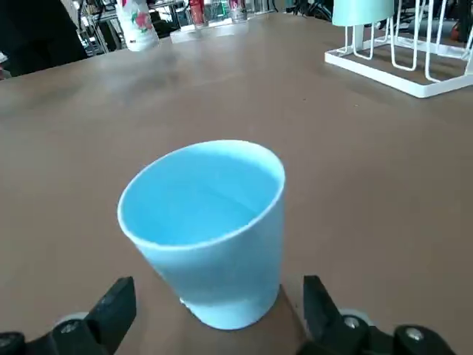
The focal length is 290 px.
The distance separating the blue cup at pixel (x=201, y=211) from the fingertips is 0.039 meters.
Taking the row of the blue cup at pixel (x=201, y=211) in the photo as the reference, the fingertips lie below it.
